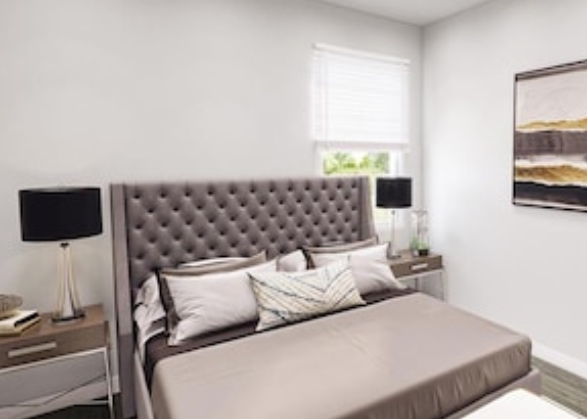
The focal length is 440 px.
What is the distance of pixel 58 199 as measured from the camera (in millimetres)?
2533

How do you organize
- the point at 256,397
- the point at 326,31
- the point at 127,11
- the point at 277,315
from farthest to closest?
the point at 326,31 > the point at 127,11 > the point at 277,315 > the point at 256,397

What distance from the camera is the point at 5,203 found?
2850 millimetres

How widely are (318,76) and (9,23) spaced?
2.06 meters

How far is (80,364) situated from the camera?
305 cm

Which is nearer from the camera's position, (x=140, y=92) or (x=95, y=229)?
(x=95, y=229)

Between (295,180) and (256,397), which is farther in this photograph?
(295,180)

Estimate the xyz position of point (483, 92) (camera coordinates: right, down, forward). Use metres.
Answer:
(1.66, -0.99, 3.55)

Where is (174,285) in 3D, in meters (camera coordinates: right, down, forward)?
(-0.64, 0.44, 2.66)

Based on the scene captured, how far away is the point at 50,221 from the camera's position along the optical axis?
2.52 meters

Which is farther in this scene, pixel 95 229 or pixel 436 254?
pixel 436 254

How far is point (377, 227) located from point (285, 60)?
1.70m

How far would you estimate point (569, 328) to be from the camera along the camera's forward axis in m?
2.97

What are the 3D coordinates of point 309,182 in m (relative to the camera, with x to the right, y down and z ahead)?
(0.19, -0.21, 3.63)

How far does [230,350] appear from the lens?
2.25m

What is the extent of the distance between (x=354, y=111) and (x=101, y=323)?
2.56m

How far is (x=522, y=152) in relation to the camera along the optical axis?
3215mm

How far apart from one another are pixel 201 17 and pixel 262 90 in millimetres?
651

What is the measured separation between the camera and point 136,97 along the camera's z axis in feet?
10.2

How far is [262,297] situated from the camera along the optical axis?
2606 millimetres

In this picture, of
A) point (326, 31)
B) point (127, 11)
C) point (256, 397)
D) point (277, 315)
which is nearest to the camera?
point (256, 397)

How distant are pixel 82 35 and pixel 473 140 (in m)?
3.01

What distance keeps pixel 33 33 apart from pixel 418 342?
282cm
